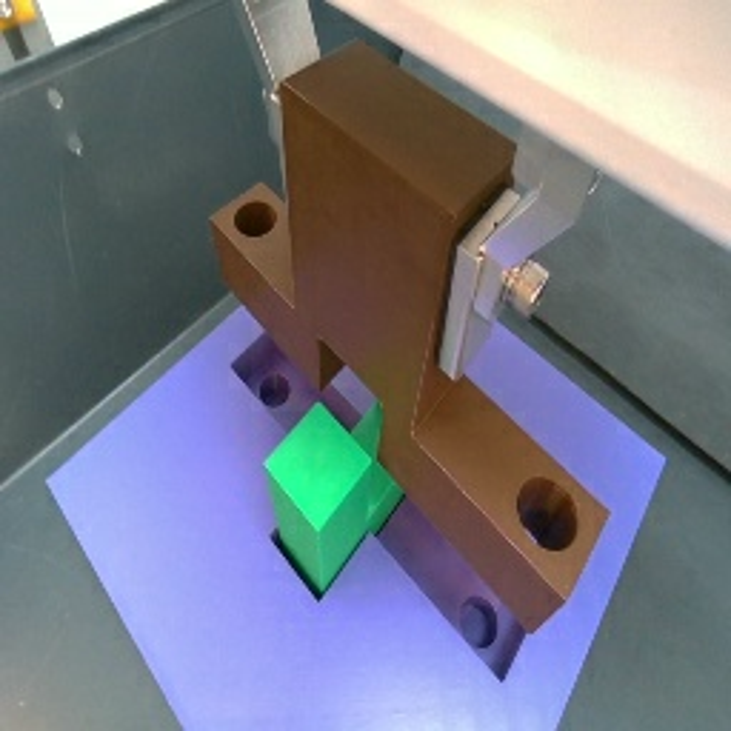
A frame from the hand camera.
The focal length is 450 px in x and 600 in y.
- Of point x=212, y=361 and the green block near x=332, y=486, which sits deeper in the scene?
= point x=212, y=361
